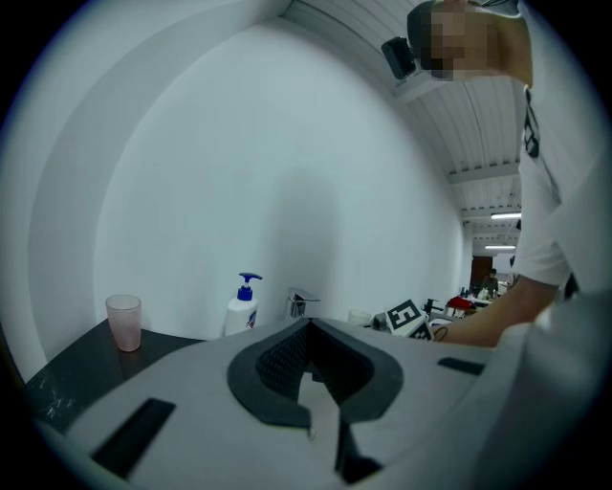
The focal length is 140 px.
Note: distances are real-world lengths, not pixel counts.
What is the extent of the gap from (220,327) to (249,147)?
0.506 metres

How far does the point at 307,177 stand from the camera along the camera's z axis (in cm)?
45.0

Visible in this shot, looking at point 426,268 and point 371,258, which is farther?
point 426,268

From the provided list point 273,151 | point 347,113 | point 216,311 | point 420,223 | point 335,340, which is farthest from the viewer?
point 420,223

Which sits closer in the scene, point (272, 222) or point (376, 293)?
point (272, 222)

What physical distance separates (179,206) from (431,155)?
251.1 cm

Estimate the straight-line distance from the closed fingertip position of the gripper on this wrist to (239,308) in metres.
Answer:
0.202

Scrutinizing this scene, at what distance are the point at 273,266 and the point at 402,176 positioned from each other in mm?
972

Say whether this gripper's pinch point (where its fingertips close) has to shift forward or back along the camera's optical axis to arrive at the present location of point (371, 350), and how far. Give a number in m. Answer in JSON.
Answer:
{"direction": "back", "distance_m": 0.052}

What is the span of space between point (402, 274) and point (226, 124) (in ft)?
3.479

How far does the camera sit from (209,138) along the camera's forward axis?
0.971 feet

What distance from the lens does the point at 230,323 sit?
23.6 cm

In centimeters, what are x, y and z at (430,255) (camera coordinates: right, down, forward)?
(110.9, 8.8, 108.9)

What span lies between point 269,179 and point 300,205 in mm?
122

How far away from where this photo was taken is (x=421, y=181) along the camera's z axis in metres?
1.020

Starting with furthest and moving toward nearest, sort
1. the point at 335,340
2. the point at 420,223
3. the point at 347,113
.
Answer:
the point at 420,223 > the point at 347,113 > the point at 335,340

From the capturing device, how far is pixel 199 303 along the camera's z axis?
296 mm

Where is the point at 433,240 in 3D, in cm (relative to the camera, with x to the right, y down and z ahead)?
(120.2, -4.6, 114.3)

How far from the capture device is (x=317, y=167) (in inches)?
18.55

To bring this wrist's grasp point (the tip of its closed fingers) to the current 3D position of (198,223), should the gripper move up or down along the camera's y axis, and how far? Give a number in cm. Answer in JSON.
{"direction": "up", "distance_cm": 10.7}

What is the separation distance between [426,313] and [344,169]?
136.0 centimetres

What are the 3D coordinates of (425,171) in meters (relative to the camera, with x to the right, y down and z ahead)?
(1.155, -0.735, 1.120)

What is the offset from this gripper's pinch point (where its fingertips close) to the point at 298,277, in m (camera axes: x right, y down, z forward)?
(-0.039, 0.043, 0.324)

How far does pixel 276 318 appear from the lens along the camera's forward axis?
39.6cm

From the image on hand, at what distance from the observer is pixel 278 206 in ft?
1.321

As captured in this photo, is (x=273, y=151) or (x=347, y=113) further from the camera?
(x=347, y=113)

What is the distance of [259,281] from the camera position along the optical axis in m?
0.374
